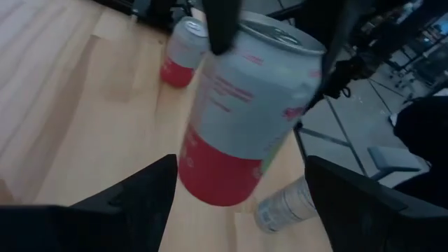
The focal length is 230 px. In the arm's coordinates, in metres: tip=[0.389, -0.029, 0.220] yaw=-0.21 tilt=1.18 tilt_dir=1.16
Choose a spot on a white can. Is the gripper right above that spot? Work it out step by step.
White can: at (287, 208)
Where the gripper would land: below the picture
Gap right in the picture ≈ 0.160 m
Gap up in the picture ≈ 0.078 m
Picture right, in the arm's axes = (cos(yaw), sin(yaw)) = (cos(-0.21), sin(-0.21)) = (0.978, -0.208)
Picture up, in the arm's axes = (-sin(yaw), cos(yaw)) = (0.208, 0.978)
Move = gap right × picture right + gap up × picture up = 0.160 × (0.978, -0.208) + 0.078 × (0.208, 0.978) = (0.173, 0.043) m
Goal = tip + move = (0.389, -0.029) + (0.173, 0.043) = (0.562, 0.014) m
Distance to move = √(0.173² + 0.043²) = 0.178 m
Lined up (within 0.02 m)? 0.178 ≥ 0.02, so no
